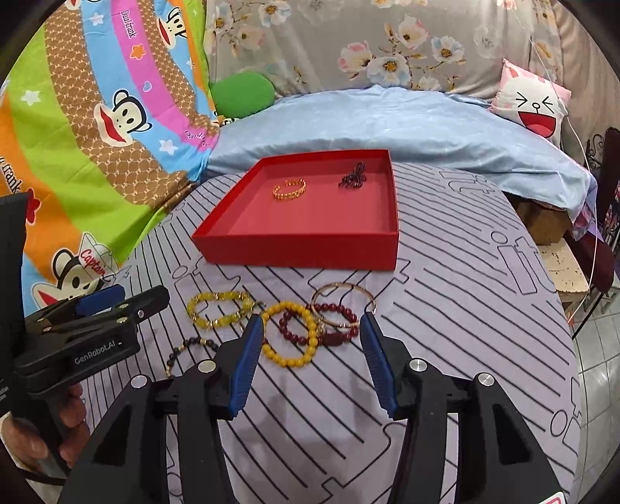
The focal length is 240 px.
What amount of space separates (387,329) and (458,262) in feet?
0.39

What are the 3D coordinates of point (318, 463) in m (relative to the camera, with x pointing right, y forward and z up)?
(0.005, 0.129, -0.149)

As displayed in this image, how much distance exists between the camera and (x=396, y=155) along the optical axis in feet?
1.56

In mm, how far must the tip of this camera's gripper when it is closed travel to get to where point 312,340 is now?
74

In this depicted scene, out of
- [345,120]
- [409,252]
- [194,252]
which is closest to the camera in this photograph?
[409,252]

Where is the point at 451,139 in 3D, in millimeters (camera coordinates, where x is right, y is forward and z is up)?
(327, 440, 284)

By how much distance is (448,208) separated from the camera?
0.991ft

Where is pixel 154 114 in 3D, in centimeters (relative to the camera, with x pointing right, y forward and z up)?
(-49.2, 52.8, 45.9)

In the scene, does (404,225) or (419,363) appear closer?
(419,363)

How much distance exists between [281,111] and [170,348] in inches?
38.25

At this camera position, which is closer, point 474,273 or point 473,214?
point 474,273

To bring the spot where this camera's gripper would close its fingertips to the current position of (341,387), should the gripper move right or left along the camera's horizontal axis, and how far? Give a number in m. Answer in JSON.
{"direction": "right", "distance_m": 0.023}

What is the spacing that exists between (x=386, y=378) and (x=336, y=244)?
167 mm

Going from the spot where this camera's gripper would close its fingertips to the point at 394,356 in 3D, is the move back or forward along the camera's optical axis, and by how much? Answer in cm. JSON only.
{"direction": "back", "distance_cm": 4.6}

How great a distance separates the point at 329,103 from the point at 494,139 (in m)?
0.69

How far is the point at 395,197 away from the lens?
25.4 cm

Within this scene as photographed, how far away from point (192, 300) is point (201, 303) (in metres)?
0.01

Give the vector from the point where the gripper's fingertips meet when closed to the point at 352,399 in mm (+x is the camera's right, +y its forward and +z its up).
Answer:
(31, 34, -72)

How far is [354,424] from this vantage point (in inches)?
5.84

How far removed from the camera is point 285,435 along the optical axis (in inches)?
5.92

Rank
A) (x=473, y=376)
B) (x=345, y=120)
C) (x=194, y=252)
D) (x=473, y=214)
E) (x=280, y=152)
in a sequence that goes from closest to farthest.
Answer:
1. (x=473, y=376)
2. (x=473, y=214)
3. (x=194, y=252)
4. (x=280, y=152)
5. (x=345, y=120)

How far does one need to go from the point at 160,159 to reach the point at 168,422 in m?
0.62

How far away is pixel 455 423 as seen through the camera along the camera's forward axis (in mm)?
127

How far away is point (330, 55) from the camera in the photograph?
2.849 ft

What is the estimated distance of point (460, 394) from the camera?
6.2cm

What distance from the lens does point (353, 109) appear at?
73.1 cm

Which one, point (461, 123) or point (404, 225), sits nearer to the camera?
point (404, 225)
